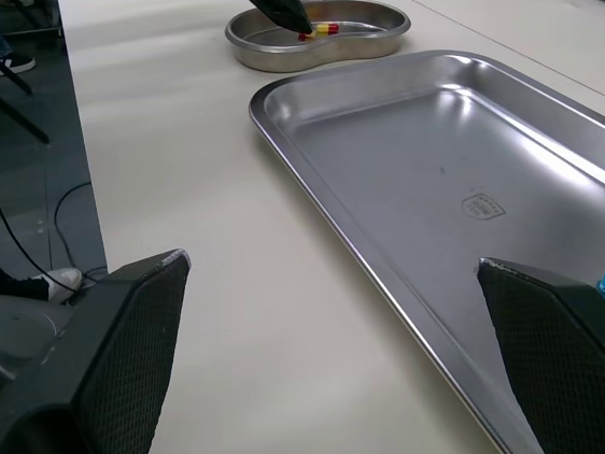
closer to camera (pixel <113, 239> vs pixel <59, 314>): pixel <113, 239>
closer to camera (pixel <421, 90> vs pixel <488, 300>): pixel <488, 300>
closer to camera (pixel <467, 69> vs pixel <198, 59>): pixel <467, 69>
